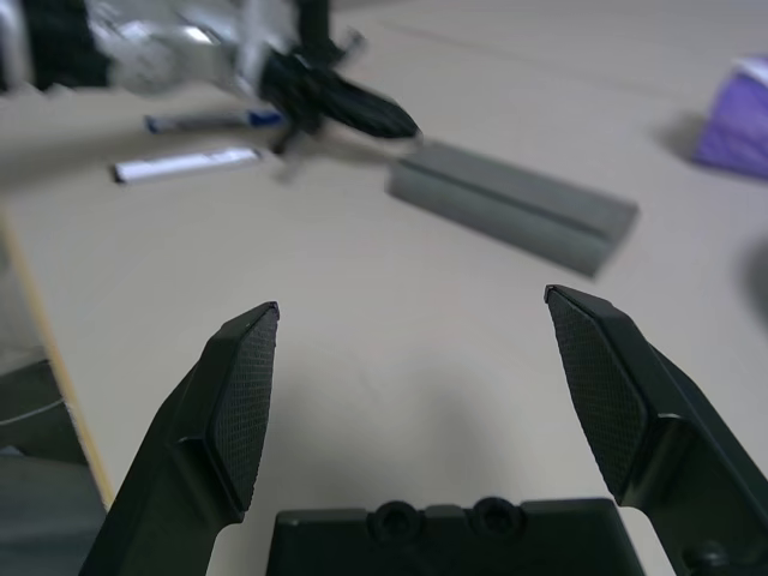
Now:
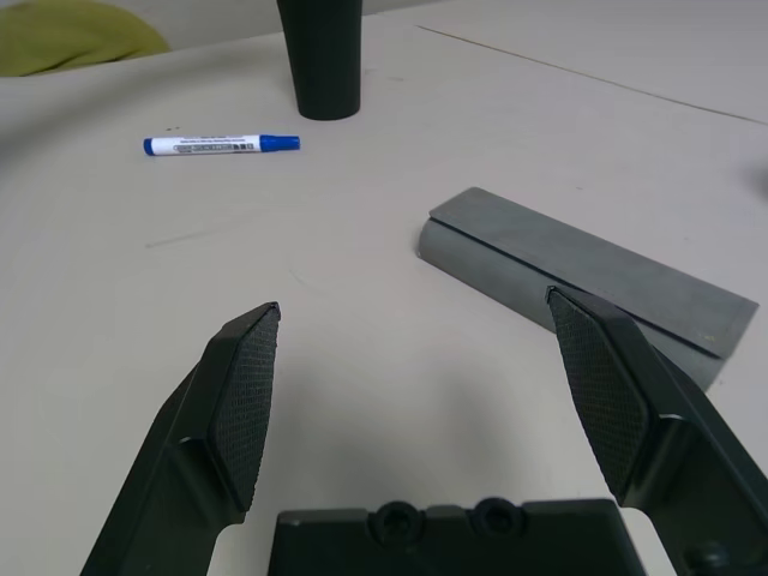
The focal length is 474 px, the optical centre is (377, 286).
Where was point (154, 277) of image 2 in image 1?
[178, 216]
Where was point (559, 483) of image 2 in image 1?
[500, 335]
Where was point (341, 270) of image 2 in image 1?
[330, 209]
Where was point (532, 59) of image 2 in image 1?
[488, 51]
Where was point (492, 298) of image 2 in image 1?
[452, 225]
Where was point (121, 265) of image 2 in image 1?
[149, 208]
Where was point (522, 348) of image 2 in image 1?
[474, 256]
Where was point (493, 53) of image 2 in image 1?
[454, 46]
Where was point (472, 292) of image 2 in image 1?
[436, 221]
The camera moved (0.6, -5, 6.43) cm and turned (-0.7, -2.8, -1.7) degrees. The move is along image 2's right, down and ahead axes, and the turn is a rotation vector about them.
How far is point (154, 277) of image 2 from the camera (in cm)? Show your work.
Match in image 1: (178, 216)
Lens distortion: small
With the camera's turn undone = (178, 216) rotated by (0.7, 2.8, 1.7) degrees = (207, 206)
Shift in y = 206 - 277 = -71 px
Pixels from centre = 206 - 286 = -80 px
Depth = (focal length * move down - pixels from centre * move ahead) / shift = (474 * (-5) - (-80) * 6.43) / (-71) = (-2370 - (-514.4)) / (-71) = -1855.6 / (-71) = 26.1 cm
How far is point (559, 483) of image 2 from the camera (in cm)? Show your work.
Match in image 1: (500, 335)
Lens distortion: small
With the camera's turn undone = (500, 335) rotated by (0.7, 2.8, 1.7) degrees = (523, 334)
Shift in y = 334 - 483 = -149 px
Pixels from centre = 334 - 286 = 48 px
Depth = (focal length * move down - pixels from centre * move ahead) / shift = (474 * (-5) - 48 * 6.43) / (-149) = (-2370 - 308.64) / (-149) = -2678.64 / (-149) = 18.0 cm
